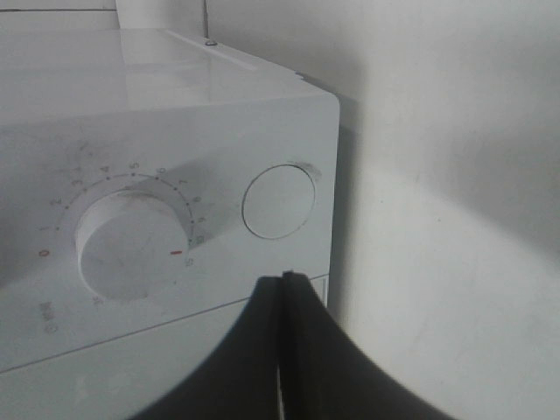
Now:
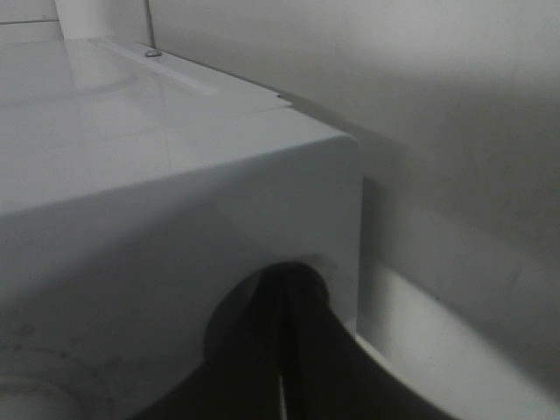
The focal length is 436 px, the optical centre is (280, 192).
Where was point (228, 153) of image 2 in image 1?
[264, 97]
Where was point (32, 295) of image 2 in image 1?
[166, 153]
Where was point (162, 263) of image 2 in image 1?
[226, 150]
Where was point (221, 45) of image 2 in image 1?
[261, 40]
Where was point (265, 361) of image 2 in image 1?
on the gripper
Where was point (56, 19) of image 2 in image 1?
[114, 9]
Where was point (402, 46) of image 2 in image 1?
[369, 46]
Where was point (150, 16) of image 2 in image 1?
[206, 14]
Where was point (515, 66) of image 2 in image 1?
[418, 59]
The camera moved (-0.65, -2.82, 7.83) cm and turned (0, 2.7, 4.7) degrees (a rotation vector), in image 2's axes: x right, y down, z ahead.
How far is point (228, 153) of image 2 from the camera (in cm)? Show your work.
Same point in image 1: (264, 97)
Lens distortion: small
Corrected for the turn = (264, 97) rotated by (0, -2.7, -4.7) degrees = (236, 99)
Parallax in y = 99 - 153 = -54 px
Pixels from centre = 99 - 192 = -93 px
Depth = (focal length · move down - pixels from centre · move ahead) / parallax = (436 · (-2.82) - (-93) · 7.83) / (-54) = (-1229.52 - (-728.19)) / (-54) = -501.33 / (-54) = 9.3 cm
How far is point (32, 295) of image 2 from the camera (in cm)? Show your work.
Same point in image 1: (166, 153)
Lens distortion: small
Corrected for the turn = (166, 153) rotated by (0, -2.7, -4.7) degrees = (141, 163)
Parallax in y = 163 - 295 = -132 px
Pixels from centre = 163 - 192 = -29 px
Depth = (focal length · move down - pixels from centre · move ahead) / parallax = (436 · (-2.82) - (-29) · 7.83) / (-132) = (-1229.52 - (-227.07)) / (-132) = -1002.45 / (-132) = 7.6 cm
